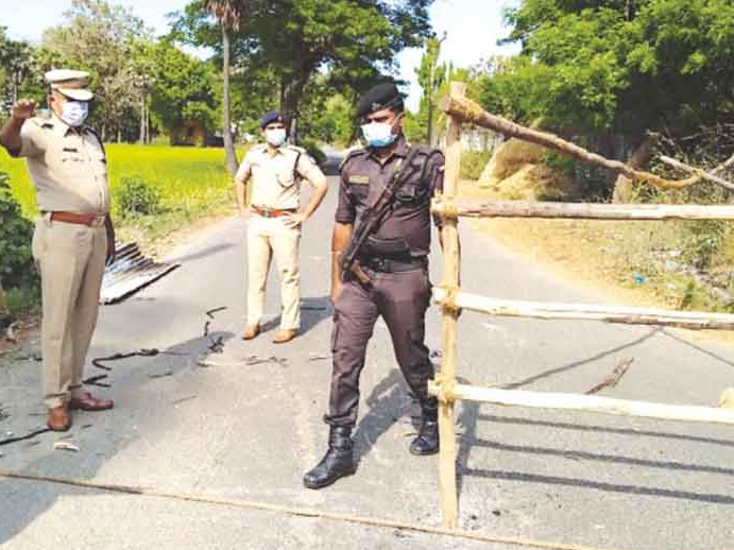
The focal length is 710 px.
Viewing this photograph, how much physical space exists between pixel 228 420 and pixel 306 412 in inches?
19.5

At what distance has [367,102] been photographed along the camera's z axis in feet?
11.7

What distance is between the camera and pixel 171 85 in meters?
65.3

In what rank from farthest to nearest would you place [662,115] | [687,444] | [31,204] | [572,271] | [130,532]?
1. [662,115]
2. [31,204]
3. [572,271]
4. [687,444]
5. [130,532]

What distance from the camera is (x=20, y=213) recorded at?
26.3ft

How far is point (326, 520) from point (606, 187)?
16484mm

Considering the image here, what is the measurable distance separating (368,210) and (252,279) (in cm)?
273

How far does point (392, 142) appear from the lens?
363 cm

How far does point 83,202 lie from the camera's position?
160 inches

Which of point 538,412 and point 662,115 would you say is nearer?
point 538,412

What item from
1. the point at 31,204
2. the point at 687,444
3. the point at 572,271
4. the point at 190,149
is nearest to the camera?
the point at 687,444

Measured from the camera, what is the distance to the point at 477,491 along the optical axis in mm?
3567

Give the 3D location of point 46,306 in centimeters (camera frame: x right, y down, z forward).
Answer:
(-184, 18, 406)

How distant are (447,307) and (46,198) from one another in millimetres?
2369

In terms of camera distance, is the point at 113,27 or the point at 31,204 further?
the point at 113,27

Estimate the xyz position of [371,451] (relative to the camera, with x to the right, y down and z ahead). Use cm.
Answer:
(2, 99, 398)

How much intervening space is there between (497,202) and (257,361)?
282 cm

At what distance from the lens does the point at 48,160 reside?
395cm

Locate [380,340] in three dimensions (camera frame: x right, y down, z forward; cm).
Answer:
(12, 58, 631)

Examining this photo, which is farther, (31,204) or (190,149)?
(190,149)

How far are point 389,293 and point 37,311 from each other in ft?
14.9

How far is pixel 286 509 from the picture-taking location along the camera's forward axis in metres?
3.27

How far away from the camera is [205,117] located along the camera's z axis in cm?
6751
